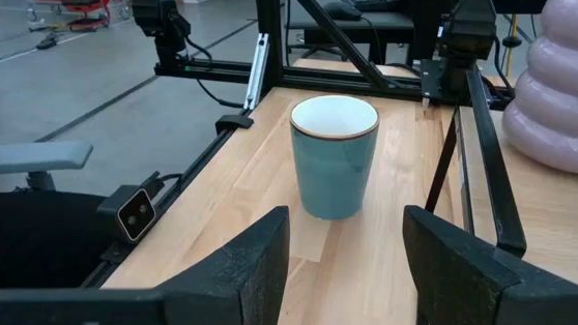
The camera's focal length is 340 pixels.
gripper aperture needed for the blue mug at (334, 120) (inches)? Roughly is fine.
About 3 in.
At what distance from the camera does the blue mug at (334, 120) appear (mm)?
About 341 mm.
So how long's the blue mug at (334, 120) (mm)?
About 140 mm.
